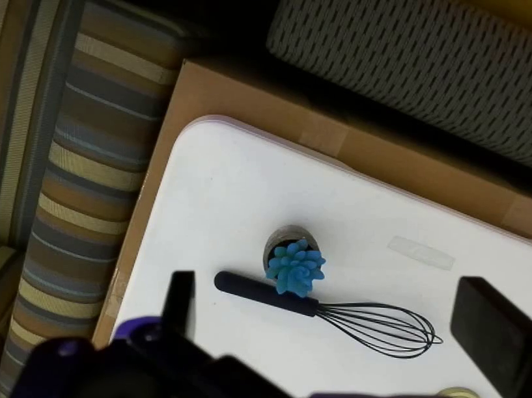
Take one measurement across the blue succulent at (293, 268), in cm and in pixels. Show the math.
Real span ≈ 5.3 cm
Opposite edges: (276, 287), (311, 250)
Span in the image = √((311 − 276)² + (287 − 250)²) = 51 px
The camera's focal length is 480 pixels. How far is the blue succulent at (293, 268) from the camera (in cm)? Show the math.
Distance = focal length × real span / span in the image = 480 × 5.3 / 51 = 49.9 cm
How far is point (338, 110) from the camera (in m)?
0.575
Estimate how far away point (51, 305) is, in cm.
66.0
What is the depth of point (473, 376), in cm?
60.8
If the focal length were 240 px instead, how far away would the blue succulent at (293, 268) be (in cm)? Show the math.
Distance = focal length × real span / span in the image = 240 × 5.3 / 51 = 24.9 cm
